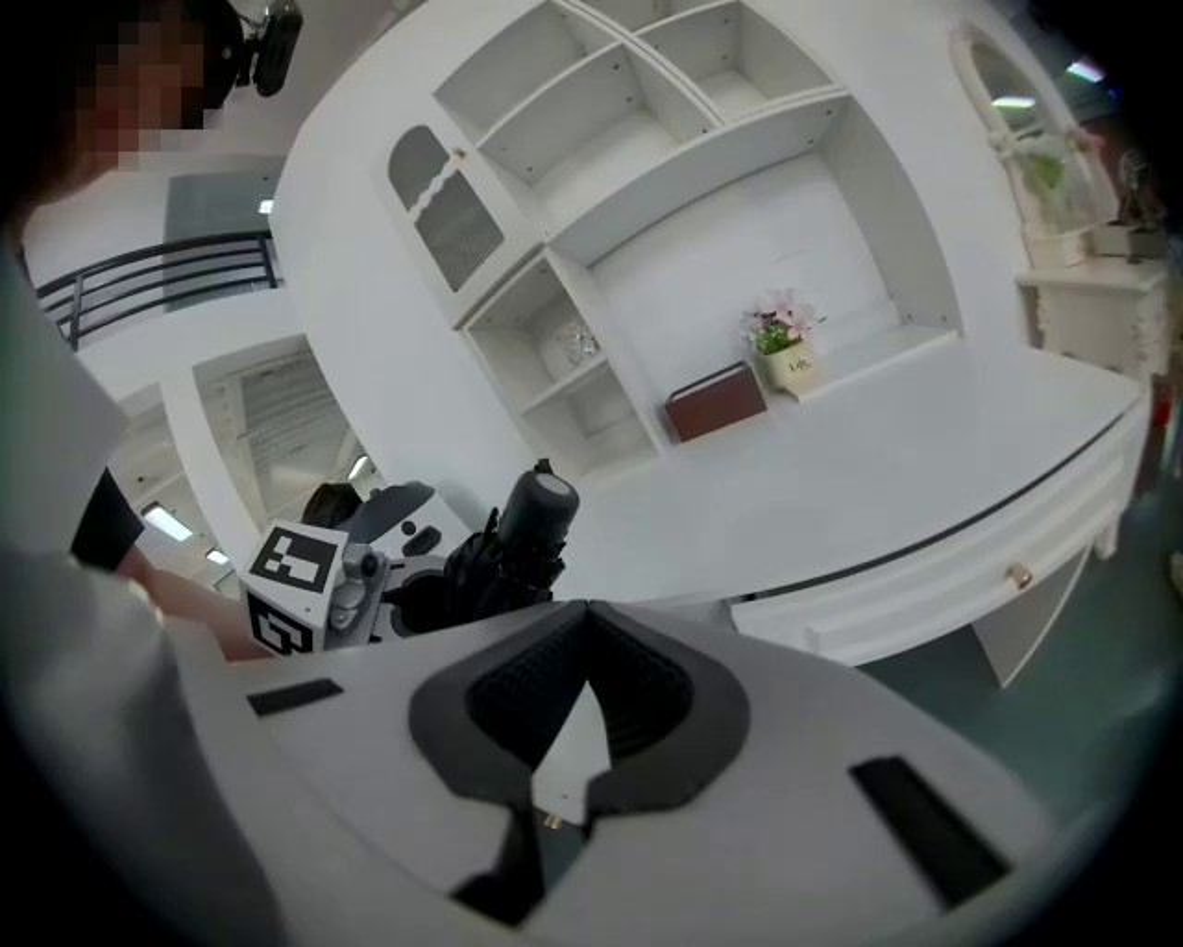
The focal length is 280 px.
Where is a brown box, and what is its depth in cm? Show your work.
Location: (729, 396)
Endpoints: (669, 420), (757, 385)
Apparent size = √((757 - 669)² + (420 - 385)²) = 95 px
Actual size ≈ 20.1 cm
Distance = focal length · actual size / apparent size = 280 · 20.1 / 95 = 59.2 cm
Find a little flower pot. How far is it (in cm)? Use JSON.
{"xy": [795, 370], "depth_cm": 50.2}
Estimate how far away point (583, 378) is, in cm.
65.3
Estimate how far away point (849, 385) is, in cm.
40.3
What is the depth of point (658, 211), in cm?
51.3
